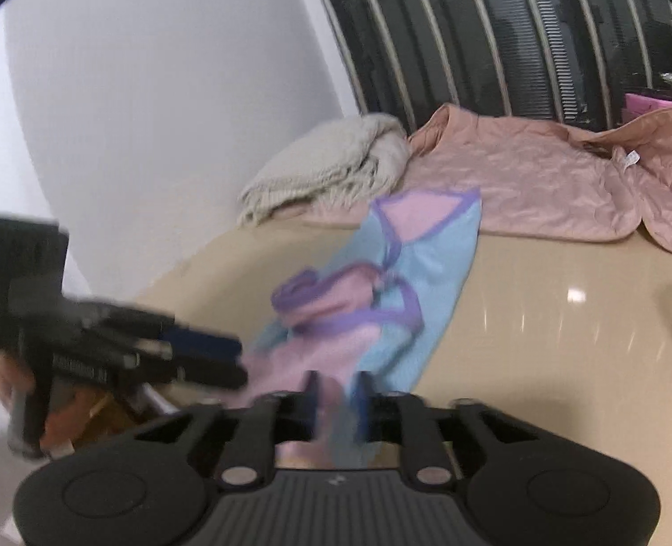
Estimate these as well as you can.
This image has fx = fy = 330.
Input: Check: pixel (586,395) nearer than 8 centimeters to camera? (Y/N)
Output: N.
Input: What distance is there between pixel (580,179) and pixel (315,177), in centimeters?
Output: Approximately 42.5 centimeters.
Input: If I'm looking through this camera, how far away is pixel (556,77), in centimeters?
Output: Approximately 54.6 centimeters.
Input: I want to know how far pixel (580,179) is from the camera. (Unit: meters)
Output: Approximately 0.372 meters.
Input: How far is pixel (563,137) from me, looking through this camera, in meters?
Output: Approximately 0.576 meters.
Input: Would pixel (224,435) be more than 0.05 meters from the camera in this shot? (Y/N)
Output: Y.
